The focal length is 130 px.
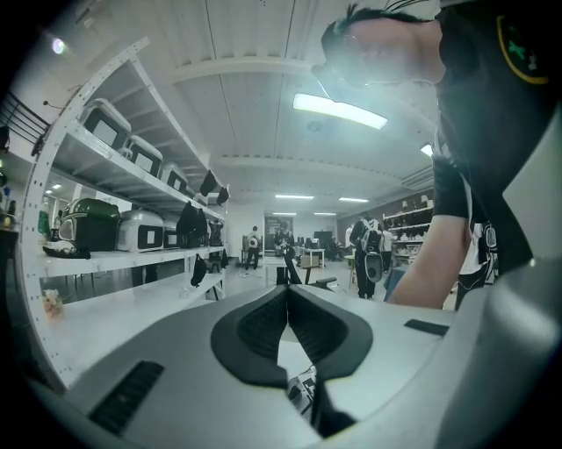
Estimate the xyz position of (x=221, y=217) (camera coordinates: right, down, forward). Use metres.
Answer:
(-0.825, -0.067, 1.705)

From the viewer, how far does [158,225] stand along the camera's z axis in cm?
70.7

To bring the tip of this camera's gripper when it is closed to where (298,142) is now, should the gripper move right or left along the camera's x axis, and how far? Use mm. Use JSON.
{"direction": "right", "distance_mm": 272}

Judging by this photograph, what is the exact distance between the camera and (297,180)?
360.2 cm

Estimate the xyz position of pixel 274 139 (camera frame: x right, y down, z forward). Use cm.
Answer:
(-14.2, -145.9, 210.0)

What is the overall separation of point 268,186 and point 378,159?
307.8 centimetres

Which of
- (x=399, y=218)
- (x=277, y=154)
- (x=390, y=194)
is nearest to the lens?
(x=277, y=154)

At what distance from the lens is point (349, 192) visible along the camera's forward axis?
4.289 metres

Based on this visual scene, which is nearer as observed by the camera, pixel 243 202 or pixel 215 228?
pixel 215 228

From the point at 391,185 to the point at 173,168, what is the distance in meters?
4.953

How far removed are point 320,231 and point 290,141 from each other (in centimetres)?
348.4

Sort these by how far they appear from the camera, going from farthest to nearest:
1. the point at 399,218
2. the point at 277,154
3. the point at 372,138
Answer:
1. the point at 399,218
2. the point at 277,154
3. the point at 372,138

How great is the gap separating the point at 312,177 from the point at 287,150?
124.7 cm

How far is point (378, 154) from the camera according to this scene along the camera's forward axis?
2246mm

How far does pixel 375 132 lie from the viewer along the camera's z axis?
168.8 centimetres

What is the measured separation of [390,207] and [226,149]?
5.149 m

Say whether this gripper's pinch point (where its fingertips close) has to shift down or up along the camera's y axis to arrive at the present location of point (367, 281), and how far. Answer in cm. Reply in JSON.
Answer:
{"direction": "down", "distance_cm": 88.7}

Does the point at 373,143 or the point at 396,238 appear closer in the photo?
the point at 373,143

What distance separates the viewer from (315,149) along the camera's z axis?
2336 millimetres

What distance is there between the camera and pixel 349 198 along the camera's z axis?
4175 mm

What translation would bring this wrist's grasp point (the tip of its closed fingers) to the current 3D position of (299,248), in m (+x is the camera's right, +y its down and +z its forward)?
(0.613, 0.923, 4.802)

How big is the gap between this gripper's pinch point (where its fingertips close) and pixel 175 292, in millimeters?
1403

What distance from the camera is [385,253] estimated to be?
11.621ft

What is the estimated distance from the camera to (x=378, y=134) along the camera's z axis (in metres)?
1.709

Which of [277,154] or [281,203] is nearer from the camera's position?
[277,154]

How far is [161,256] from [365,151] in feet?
10.831

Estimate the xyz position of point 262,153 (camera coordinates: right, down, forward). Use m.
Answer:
(-0.394, -1.414, 2.480)
